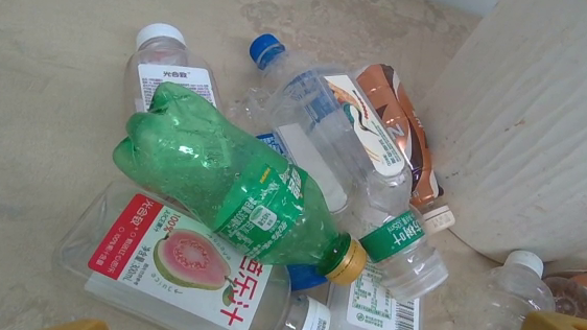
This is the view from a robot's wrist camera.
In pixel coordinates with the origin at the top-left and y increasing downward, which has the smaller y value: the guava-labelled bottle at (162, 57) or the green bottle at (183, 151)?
the guava-labelled bottle
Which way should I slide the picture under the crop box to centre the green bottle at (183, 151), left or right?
right
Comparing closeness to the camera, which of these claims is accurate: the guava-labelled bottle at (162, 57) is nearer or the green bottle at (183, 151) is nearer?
the green bottle is nearer
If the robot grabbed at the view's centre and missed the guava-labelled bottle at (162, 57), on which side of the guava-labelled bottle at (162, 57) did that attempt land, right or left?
right
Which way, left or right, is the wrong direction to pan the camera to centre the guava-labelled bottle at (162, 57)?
right
